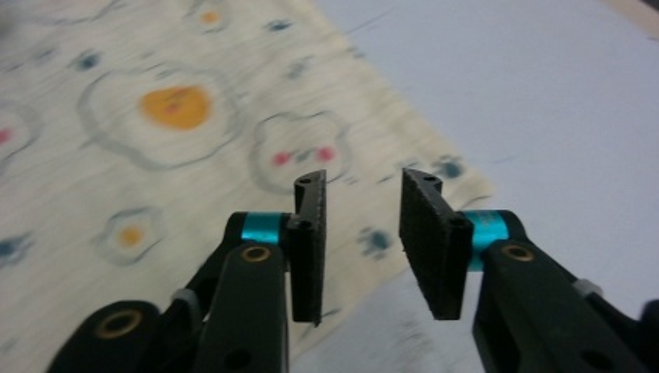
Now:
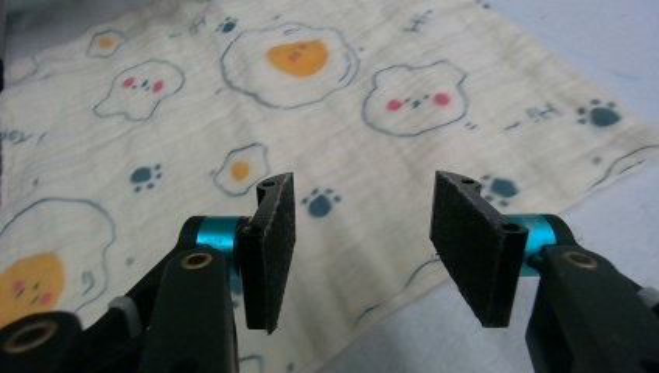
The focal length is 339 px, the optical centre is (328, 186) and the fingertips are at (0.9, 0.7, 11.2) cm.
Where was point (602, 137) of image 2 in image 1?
[450, 188]
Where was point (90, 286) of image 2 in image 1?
out of view
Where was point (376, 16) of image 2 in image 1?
[256, 58]
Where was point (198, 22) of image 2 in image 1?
[43, 53]
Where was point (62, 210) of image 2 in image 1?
out of view
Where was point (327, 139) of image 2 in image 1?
[220, 199]
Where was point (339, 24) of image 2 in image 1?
[218, 66]
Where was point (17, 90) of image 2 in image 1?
out of view
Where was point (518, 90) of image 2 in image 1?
[388, 145]
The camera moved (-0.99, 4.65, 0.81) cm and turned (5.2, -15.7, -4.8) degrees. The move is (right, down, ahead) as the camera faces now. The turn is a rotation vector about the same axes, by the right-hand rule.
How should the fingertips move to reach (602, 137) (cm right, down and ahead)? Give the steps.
In image 1: (450, 188)
Lens distortion: small
With the camera's turn undone = (450, 188) rotated by (-5.2, 15.7, 4.8) degrees = (569, 238)
Shift in y = 238 - 137 = 101 px
Pixels from centre = 238 - 186 = 52 px
Depth = (focal length * move down - pixels from centre * move ahead) / shift = (339 * 4.65 - 52 * 0.81) / 101 = (1576.35 - 42.12) / 101 = 1534.23 / 101 = 15.2 cm
Right of the camera = (x - centre x) * depth / focal length = (602 - 328) * 15.2 / 339 = 12.3 cm
Down from the camera = (y - centre y) * depth / focal length = (137 - 186) * 15.2 / 339 = -2.2 cm
From the fingertips = (right, down, depth) - fingertips = (12.3, -2.2, 15.2) - (0.9, 0.7, 11.2) = (11.4, -2.9, 4.0) cm
Would the fingertips close on that exact spot? no
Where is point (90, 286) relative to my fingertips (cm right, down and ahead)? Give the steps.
In image 1: out of view, so can't triangulate
Depth ≈ 14.7 cm
Right of the camera = (x - centre x) * depth / focal length = (90 - 328) * 14.7 / 339 = -10.3 cm
Down from the camera = (y - centre y) * depth / focal length = (286 - 186) * 14.7 / 339 = 4.3 cm
From the fingertips = (right, down, depth) - fingertips = (-10.3, 4.3, 14.7) - (0.9, 0.7, 11.2) = (-11.2, 3.6, 3.5) cm
Would the fingertips close on that exact spot? no
